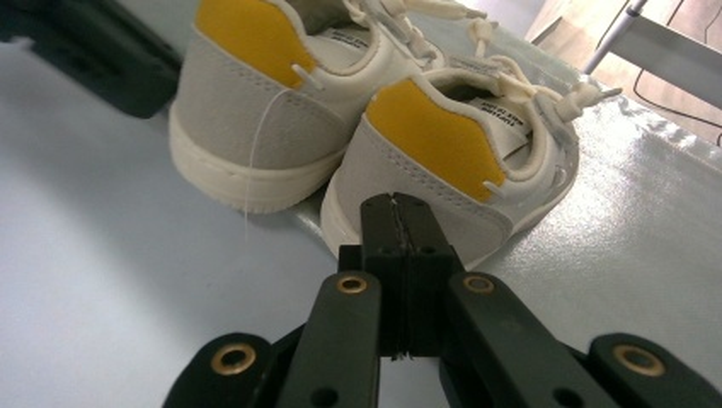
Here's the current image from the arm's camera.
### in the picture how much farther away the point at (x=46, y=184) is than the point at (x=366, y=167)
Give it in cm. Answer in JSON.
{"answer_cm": 3.7}

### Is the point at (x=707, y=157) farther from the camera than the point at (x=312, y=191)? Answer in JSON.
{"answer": true}

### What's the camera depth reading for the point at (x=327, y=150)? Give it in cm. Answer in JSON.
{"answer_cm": 12.5}

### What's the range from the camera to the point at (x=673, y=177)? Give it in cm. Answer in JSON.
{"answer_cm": 23.5}

